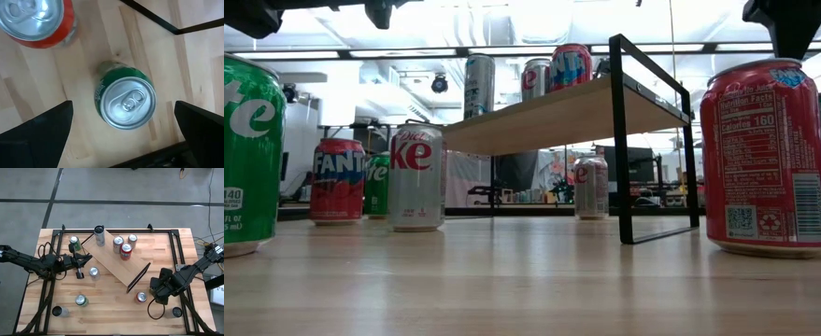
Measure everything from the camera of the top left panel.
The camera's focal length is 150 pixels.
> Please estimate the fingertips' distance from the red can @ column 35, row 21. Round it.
My estimate: 10 cm.
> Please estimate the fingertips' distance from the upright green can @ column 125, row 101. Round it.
My estimate: 3 cm.
